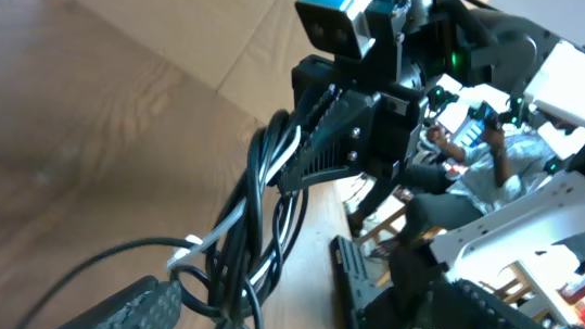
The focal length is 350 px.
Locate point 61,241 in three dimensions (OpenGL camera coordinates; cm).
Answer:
(-22.4, -7.5, -34.9)

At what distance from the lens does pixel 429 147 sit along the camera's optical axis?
2324 millimetres

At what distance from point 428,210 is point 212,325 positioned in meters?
1.59

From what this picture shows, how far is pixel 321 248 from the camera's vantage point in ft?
2.10

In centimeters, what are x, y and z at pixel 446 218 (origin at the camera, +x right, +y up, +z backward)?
(79.9, -28.1, -178.2)

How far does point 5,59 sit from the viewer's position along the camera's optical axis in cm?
51.1

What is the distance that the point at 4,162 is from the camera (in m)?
0.38

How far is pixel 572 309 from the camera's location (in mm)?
1383

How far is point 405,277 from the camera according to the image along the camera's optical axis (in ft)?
1.45

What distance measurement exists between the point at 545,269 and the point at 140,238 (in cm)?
187.7

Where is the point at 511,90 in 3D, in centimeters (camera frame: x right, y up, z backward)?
(18.4, 6.2, -28.7)

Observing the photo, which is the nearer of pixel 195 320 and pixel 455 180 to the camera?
pixel 195 320

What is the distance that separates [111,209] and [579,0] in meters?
4.23

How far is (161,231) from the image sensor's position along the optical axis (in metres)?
0.44

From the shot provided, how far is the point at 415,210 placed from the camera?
1783 millimetres

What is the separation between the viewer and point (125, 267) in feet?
1.21

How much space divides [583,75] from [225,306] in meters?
0.35

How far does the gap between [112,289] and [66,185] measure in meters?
0.14

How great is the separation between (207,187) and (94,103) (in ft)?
0.70

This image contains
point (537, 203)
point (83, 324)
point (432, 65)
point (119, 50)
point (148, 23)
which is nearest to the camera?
point (83, 324)

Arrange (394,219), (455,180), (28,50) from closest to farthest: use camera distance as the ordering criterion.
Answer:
(28,50) → (455,180) → (394,219)

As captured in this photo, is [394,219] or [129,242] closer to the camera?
[129,242]

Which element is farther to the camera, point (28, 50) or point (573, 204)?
point (28, 50)
